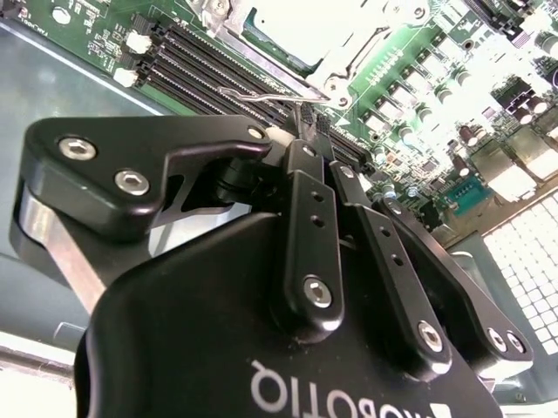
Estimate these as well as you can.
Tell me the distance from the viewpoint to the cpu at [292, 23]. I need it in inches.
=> 6.5 in, roughly.
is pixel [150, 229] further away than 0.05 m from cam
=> yes
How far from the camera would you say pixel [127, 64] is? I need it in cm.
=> Roughly 17.0 cm.
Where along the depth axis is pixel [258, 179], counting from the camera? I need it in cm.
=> 12.0 cm.
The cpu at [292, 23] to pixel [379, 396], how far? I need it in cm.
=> Estimated: 15.9 cm.
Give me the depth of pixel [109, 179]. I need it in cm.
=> That's 7.3 cm.
